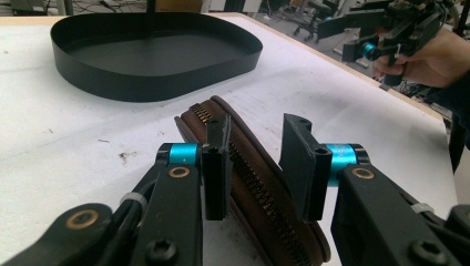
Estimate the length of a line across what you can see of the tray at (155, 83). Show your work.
Physical span ~ 24.6 cm
Edges: (54, 57), (258, 57)
Span in pixels = 258 - 54 = 204 px
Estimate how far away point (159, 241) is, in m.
0.05
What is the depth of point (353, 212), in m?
0.07
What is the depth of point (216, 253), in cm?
14.9
